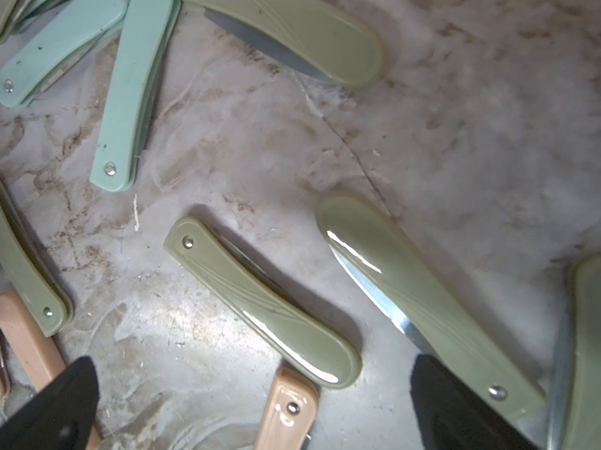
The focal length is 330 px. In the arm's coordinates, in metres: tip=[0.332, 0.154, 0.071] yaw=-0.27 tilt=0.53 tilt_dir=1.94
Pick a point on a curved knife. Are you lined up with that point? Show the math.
Curved knife: at (317, 352)
Where the gripper would land: (294, 310)
Gap right in the picture ~ 0.009 m
Gap up in the picture ~ -0.015 m
Picture right, in the arm's axes = (cos(yaw), sin(yaw)) = (cos(-0.27), sin(-0.27)) = (0.964, -0.267)
Picture up, in the arm's axes = (-sin(yaw), cos(yaw)) = (0.267, 0.964)
Move = gap right * picture right + gap up * picture up = 0.009 * (0.964, -0.267) + (-0.015) * (0.267, 0.964) = (0.005, -0.017) m
Goal = tip + move = (0.332, 0.154) + (0.005, -0.017) = (0.337, 0.137) m
Length of the move = sqrt(0.005**2 + (-0.017)**2) = 0.018 m
Lined up (within 0.02 m)? 0.018 < 0.02, so yes
